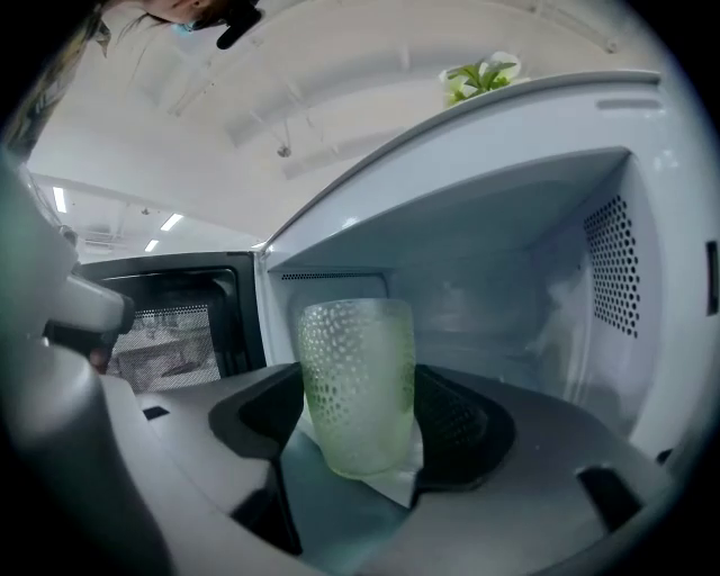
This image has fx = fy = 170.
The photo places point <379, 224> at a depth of 10 cm.
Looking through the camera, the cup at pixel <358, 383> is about 7 cm away.
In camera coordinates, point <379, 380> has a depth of 7 cm.
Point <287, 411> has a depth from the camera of 7 cm.
